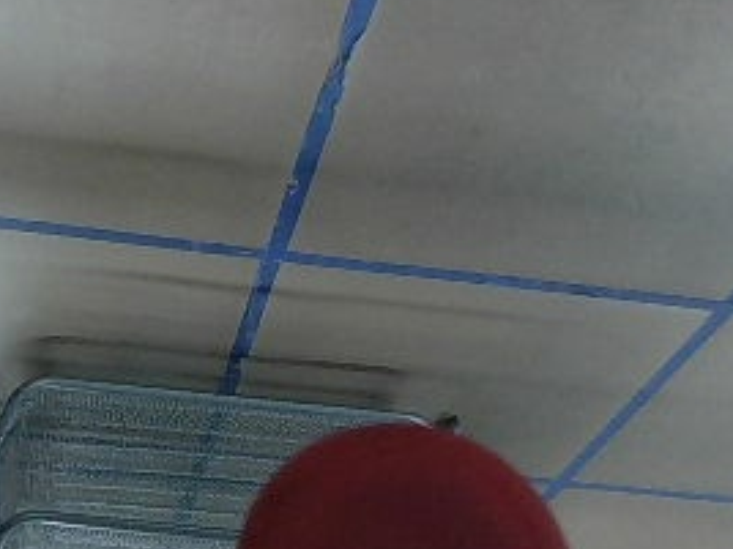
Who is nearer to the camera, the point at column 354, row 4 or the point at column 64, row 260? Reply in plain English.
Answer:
The nearer to the camera, of the point at column 354, row 4 and the point at column 64, row 260, is the point at column 354, row 4.
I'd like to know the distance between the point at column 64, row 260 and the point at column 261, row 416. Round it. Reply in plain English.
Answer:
The Euclidean distance from the point at column 64, row 260 to the point at column 261, row 416 measures 7 inches.
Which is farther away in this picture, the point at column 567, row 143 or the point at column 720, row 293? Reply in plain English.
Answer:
Measured from the camera, the farther of the point at column 567, row 143 and the point at column 720, row 293 is the point at column 720, row 293.
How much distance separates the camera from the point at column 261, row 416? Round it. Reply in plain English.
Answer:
The camera sees the point at column 261, row 416 at a depth of 29 inches.
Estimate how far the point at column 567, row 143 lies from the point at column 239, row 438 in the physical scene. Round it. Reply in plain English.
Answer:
Taking depth into account, the point at column 239, row 438 and the point at column 567, row 143 are 11 inches apart.
